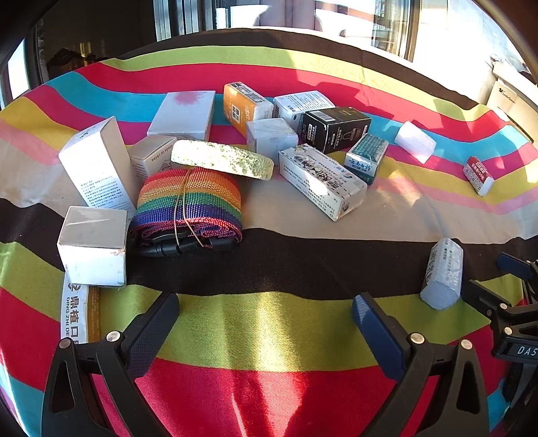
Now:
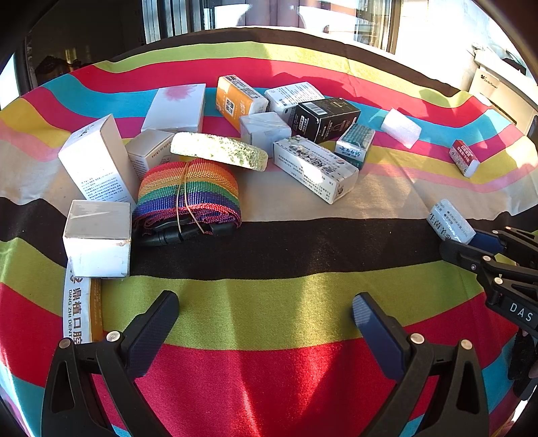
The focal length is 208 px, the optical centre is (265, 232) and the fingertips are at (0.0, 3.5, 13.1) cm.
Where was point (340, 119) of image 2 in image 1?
[350, 127]
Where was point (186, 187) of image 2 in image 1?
[185, 199]
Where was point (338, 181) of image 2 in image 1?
[343, 198]
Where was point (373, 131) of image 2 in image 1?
[386, 144]
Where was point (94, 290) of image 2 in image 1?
[92, 299]
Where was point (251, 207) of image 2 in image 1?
[253, 219]
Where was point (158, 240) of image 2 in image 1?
[155, 252]
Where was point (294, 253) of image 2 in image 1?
[292, 273]
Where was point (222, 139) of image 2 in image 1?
[223, 147]
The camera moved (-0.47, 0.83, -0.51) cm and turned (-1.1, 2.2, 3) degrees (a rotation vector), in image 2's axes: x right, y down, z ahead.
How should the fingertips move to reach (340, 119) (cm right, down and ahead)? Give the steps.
Match in image 1: (350, 127)
Lens distortion: too large to triangulate
Depth ≈ 20.4 cm
Right of the camera ≈ 8.7 cm
Down from the camera ≈ -13.1 cm
Offset = (right, down, depth) - fingertips = (8.7, -13.1, 20.4) - (0.0, 3.5, 13.1) = (8.7, -16.6, 7.3) cm
If I closed now, would that point be between the fingertips? no
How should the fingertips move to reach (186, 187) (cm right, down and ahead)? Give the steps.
Match in image 1: (185, 199)
Lens distortion: small
With the camera's turn undone = (185, 199) rotated by (1.1, -2.2, -3) degrees = (174, 199)
Parallax in x = 174 - 186 = -12 px
Pixels from centre = 174 - 265 = -91 px
Depth = (focal length * move right - pixels from centre * move ahead) / parallax = (208 * (-0.47) - (-91) * (-0.51)) / (-12) = (-97.76 - 46.41) / (-12) = -144.17 / (-12) = 12.0 cm
Right of the camera ≈ -4.9 cm
Down from the camera ≈ -2.8 cm
Offset = (right, down, depth) - fingertips = (-4.9, -2.8, 12.0) - (0.0, 3.5, 13.1) = (-4.9, -6.3, -1.1) cm
If I closed now, would that point be between the fingertips? no
